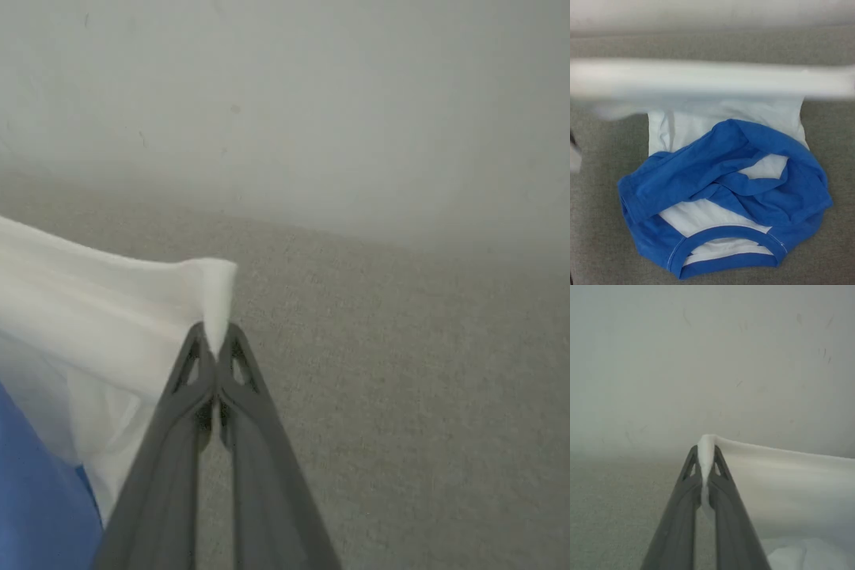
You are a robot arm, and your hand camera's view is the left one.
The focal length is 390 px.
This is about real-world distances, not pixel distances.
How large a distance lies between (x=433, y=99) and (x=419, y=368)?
0.751ft

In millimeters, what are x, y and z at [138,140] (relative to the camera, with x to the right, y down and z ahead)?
(-168, -168, 429)

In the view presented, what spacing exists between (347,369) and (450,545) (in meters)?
0.101

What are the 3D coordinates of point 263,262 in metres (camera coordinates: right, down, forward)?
(-0.019, -0.019, 0.330)

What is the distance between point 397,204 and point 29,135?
17.94 inches

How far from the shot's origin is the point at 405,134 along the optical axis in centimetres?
37.5

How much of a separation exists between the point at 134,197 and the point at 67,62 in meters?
0.170

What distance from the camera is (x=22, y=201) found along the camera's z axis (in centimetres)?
37.6

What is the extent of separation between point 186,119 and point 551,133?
0.328 meters

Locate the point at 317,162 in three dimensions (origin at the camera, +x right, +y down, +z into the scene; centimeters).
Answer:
(3.2, -12.6, 41.0)

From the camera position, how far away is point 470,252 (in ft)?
1.492

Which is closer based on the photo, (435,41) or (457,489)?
(457,489)

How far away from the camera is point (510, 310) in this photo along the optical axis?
318mm

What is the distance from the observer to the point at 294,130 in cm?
39.0

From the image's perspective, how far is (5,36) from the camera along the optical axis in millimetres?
363

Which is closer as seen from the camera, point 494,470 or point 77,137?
point 494,470

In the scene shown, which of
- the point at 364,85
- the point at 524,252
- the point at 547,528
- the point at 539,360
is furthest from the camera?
the point at 524,252

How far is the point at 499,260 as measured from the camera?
0.456m

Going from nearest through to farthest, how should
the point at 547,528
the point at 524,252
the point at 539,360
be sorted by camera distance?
the point at 547,528, the point at 539,360, the point at 524,252

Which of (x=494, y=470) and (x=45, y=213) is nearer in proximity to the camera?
(x=494, y=470)

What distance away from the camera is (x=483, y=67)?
32.6 centimetres

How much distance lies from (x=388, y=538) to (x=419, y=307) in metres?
0.162

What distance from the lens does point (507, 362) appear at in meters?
0.281
